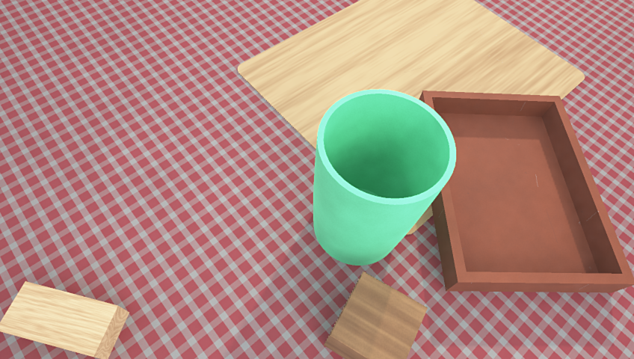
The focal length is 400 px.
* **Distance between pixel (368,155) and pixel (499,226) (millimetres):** 127 millimeters
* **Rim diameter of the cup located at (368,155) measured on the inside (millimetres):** 71 millimeters
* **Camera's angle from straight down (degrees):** 30°
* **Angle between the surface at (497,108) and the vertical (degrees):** 0°
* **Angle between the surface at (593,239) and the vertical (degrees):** 0°
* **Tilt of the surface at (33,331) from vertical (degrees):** 90°
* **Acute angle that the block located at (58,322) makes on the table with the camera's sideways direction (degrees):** 13°
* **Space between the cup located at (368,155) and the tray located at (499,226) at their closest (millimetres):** 29 millimeters
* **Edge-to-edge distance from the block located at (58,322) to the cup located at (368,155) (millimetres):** 142 millimeters
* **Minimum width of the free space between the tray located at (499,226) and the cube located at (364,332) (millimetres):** 37 millimeters
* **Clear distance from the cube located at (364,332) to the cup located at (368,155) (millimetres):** 15 millimeters
